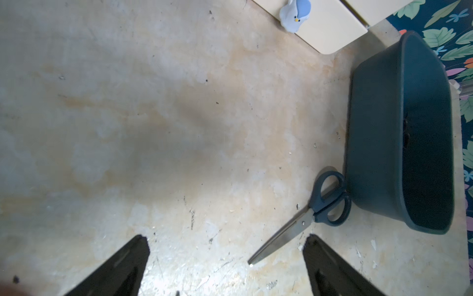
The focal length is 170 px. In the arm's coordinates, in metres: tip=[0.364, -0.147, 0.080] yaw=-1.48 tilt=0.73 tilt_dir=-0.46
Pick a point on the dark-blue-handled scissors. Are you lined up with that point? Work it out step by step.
Dark-blue-handled scissors: at (321, 205)
Going straight down, the gripper lands at: (200, 216)
Error right in the picture ≈ 0.151 m
Error up in the picture ≈ -0.001 m
Picture right, in the arm's axes = (cos(yaw), sin(yaw)) = (cos(-1.48), sin(-1.48)) = (0.091, -0.996)
Picture up, in the arm's axes = (-sin(yaw), cos(yaw)) = (0.996, 0.091)
Move = error right * picture right + error up * picture up = 0.151 * (0.091, -0.996) + (-0.001) * (0.996, 0.091) = (0.013, -0.150) m
New position = tip + move = (0.364, -0.147) + (0.013, -0.150) = (0.377, -0.297) m
Distance to move = sqrt(0.013^2 + (-0.150)^2) = 0.151 m
Lined up (within 0.02 m)? 0.151 >= 0.02, so no
